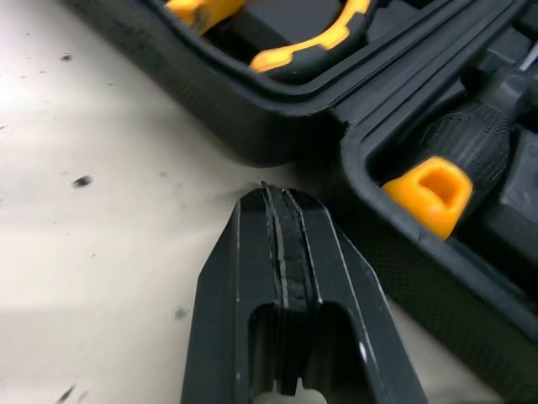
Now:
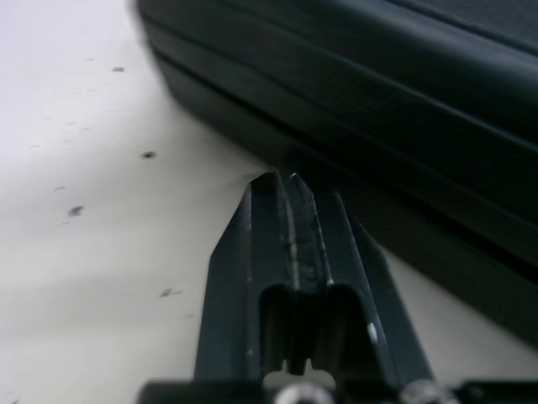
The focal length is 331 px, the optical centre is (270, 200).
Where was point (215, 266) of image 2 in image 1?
on the gripper
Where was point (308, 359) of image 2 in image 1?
on the gripper
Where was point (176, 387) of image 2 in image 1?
on the gripper
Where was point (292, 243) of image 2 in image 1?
on the gripper
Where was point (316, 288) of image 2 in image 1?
on the gripper
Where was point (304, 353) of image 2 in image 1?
on the gripper
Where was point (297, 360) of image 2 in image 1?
on the gripper
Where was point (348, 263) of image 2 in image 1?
on the gripper
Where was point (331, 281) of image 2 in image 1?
on the gripper
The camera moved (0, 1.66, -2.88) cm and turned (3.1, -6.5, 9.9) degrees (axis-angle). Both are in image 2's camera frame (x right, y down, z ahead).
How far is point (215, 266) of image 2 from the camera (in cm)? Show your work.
Match in image 1: it moves with the camera, so can't triangulate
Depth ≈ 6.0 cm
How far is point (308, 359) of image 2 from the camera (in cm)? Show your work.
Match in image 1: it moves with the camera, so can't triangulate
Depth ≈ 6.7 cm
